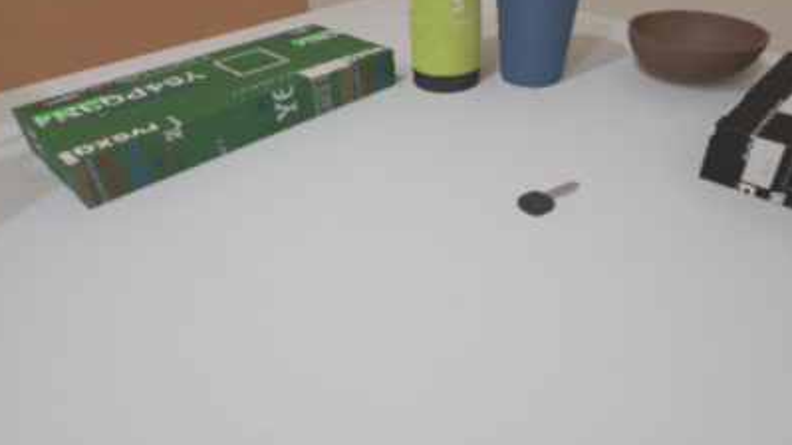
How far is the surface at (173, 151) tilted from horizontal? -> 90°
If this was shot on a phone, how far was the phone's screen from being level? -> 53°
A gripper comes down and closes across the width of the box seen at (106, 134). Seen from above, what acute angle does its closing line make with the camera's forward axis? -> 43°
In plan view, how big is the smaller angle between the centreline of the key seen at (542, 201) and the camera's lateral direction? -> 31°
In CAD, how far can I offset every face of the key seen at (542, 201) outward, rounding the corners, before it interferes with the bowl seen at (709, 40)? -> 16 cm
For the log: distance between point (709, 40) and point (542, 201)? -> 29 cm
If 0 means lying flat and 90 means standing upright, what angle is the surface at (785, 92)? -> 0°
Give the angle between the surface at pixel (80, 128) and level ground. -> 0°
